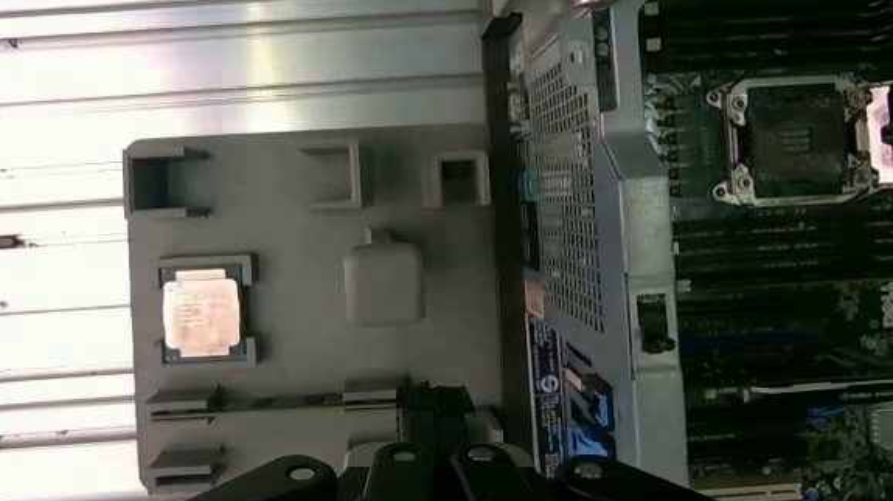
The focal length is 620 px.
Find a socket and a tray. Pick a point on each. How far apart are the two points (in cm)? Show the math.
Socket: pixel (800, 143), depth ≈ 35.7 cm
Tray: pixel (303, 379), depth ≈ 36.2 cm
Difference across the image ≈ 32.4 cm
Depth difference = 36.2 − 35.7 = 0.5 cm
Straight-line distance = √(difference across the image² + depth difference²) = √(32.4² + 0.5²) = 32.4 cm
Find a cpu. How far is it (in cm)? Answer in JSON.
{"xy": [204, 312], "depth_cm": 34.7}
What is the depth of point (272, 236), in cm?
36.3
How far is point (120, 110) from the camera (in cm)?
37.0
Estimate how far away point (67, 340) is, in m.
0.366
